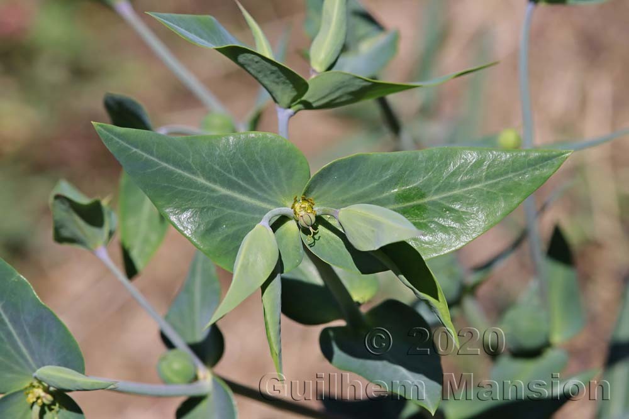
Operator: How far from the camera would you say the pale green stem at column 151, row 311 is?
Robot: 8.7 inches or so.
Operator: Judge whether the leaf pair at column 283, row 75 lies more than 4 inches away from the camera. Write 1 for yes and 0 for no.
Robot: 1
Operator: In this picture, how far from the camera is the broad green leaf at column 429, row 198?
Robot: 7.1 inches or so.
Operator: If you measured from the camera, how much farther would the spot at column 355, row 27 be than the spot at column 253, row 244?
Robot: Around 4.1 inches, I think.
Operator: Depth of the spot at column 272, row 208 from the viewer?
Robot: It's roughly 7.4 inches from the lens.
